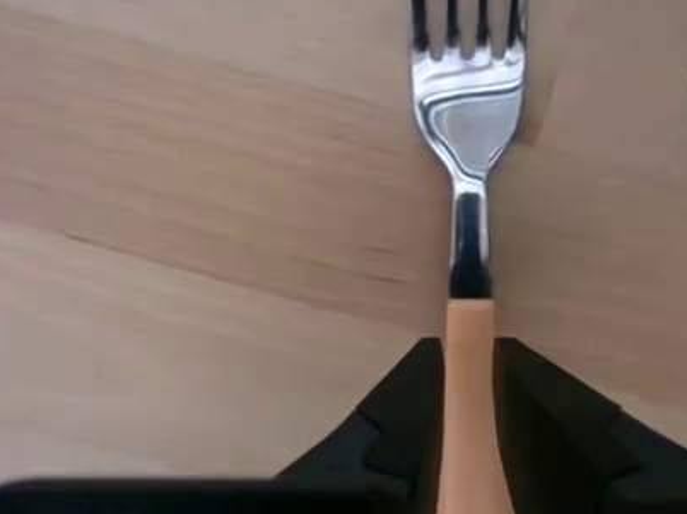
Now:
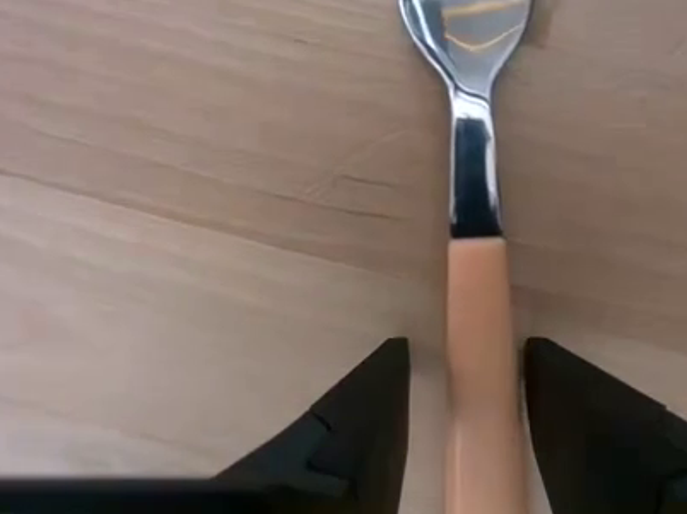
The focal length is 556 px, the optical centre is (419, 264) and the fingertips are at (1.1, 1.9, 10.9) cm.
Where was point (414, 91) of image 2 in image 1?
[425, 179]
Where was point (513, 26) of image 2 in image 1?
[507, 125]
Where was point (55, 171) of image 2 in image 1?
[130, 239]
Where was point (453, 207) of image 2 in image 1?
[451, 271]
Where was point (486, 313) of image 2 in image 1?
[482, 364]
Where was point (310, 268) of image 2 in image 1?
[334, 323]
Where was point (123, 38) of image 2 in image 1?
[196, 134]
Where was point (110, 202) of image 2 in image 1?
[171, 266]
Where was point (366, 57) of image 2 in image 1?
[387, 152]
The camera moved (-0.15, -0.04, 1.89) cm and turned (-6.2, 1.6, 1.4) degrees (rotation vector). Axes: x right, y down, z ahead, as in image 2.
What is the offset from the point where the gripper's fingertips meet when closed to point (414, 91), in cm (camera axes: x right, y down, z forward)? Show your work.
Same point in image 1: (425, 179)
Lens distortion: small
Corrected for the turn = (425, 179) rotated by (6.2, -1.6, -1.4) degrees = (407, 116)
Disparity in y = 116 - 91 = 25 px
Pixels from centre = 116 - 264 = -148 px
Depth = (focal length × move down - pixels from centre × move ahead) / disparity = (556 × (-0.04) - (-148) × 1.89) / 25 = (-22.24 - (-279.72)) / 25 = 257.48 / 25 = 10.3 cm
Right of the camera = (x - centre x) × depth / focal length = (414 - 419) × 10.3 / 556 = -0.1 cm
Down from the camera = (y - centre y) × depth / focal length = (91 - 264) × 10.3 / 556 = -3.2 cm
Offset = (right, down, depth) - fingertips = (-0.1, -3.2, 10.3) - (1.1, 1.9, 10.9) = (-1.2, -5.1, -0.6) cm
Would the fingertips close on that exact spot? no
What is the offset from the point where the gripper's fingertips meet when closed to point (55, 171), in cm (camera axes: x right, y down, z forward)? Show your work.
Same point in image 1: (130, 239)
Lens distortion: small
Corrected for the turn = (130, 239) rotated by (6.2, -1.6, -1.4) degrees = (106, 185)
Disparity in x = 106 - 55 = 51 px
Pixels from centre = 106 - 419 = -313 px
Depth = (focal length × move right - pixels from centre × move ahead) / disparity = (556 × (-0.15) - (-313) × 1.89) / 51 = (-83.4 - (-591.57)) / 51 = 508.17 / 51 = 10.0 cm
Right of the camera = (x - centre x) × depth / focal length = (55 - 419) × 10.0 / 556 = -6.5 cm
Down from the camera = (y - centre y) × depth / focal length = (171 - 264) × 10.0 / 556 = -1.7 cm
Offset = (right, down, depth) - fingertips = (-6.5, -1.7, 10.0) - (1.1, 1.9, 10.9) = (-7.6, -3.6, -0.9) cm
Would the fingertips close on that exact spot? no
